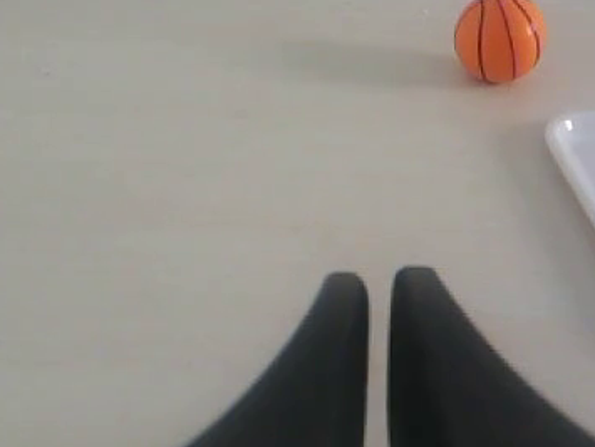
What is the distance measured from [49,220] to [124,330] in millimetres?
93

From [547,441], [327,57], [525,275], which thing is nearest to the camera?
[547,441]

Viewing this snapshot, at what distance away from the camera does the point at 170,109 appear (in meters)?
0.529

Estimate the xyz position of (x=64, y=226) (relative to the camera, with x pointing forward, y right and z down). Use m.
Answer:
(0.439, -0.118, 0.001)

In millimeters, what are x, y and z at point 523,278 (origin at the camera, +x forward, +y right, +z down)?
(399, 111, 27)

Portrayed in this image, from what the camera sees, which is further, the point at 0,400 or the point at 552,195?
the point at 552,195

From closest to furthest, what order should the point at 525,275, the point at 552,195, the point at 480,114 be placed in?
1. the point at 525,275
2. the point at 552,195
3. the point at 480,114

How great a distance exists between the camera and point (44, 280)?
40.9 centimetres

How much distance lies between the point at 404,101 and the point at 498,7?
86 mm

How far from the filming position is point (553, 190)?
1.486ft

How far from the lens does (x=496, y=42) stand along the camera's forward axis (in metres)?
0.521

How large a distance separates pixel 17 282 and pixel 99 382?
7.9cm

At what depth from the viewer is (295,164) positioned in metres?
0.476

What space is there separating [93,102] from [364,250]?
22.3 centimetres

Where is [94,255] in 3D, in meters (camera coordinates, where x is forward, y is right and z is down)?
(0.421, -0.099, 0.015)

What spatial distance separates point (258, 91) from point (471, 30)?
0.146 m

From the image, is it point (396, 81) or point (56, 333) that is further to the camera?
point (396, 81)

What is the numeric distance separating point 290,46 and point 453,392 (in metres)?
0.540

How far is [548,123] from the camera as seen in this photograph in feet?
1.660

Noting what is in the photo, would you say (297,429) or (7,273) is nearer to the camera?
(297,429)

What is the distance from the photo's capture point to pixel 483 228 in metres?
0.429

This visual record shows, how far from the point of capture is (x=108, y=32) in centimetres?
62.1

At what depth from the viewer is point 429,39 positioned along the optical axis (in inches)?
24.11
